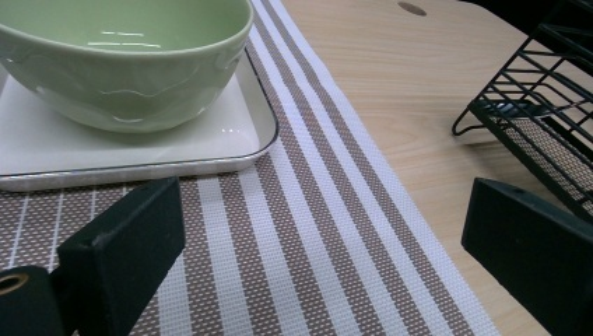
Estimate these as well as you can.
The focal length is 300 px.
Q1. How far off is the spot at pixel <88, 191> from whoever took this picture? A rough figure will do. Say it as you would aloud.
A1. Fourteen centimetres.

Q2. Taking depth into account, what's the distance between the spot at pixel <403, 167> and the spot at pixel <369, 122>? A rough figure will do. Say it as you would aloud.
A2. Five centimetres.

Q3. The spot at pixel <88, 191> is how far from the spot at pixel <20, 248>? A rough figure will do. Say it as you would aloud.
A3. Three centimetres.

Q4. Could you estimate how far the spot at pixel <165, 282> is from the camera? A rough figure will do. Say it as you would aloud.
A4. Thirteen centimetres.

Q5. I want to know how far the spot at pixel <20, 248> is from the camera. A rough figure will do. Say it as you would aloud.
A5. Twelve centimetres.

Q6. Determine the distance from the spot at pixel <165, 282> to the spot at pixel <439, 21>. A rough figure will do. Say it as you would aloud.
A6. Fifty-three centimetres.

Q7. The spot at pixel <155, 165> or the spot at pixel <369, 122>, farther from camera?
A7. The spot at pixel <369, 122>.

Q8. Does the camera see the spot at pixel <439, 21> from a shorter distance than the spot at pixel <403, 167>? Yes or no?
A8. No.

